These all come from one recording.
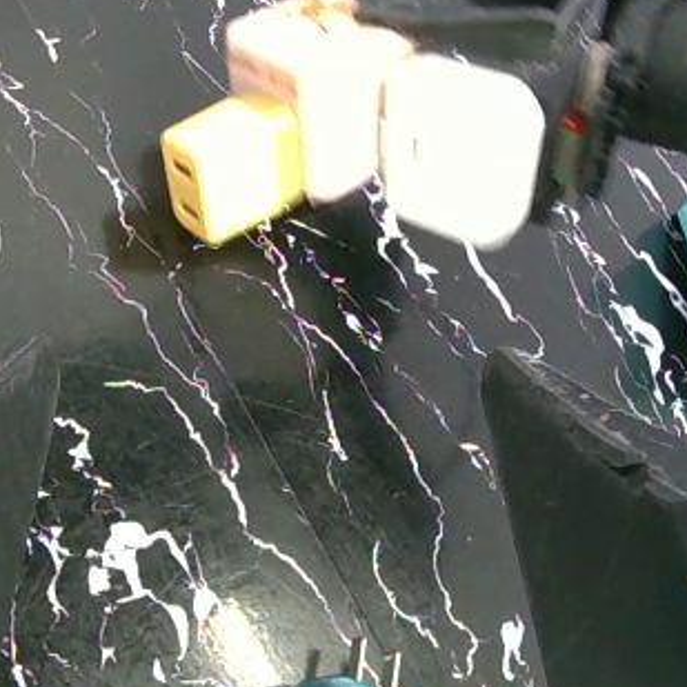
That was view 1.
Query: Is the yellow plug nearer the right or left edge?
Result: Left.
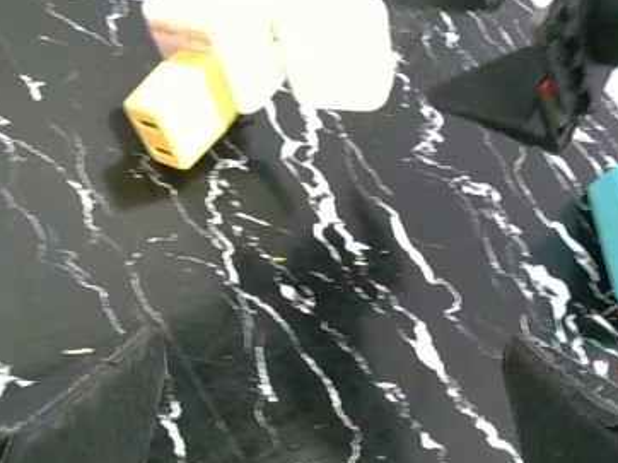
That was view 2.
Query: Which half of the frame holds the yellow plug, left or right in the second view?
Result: Left.
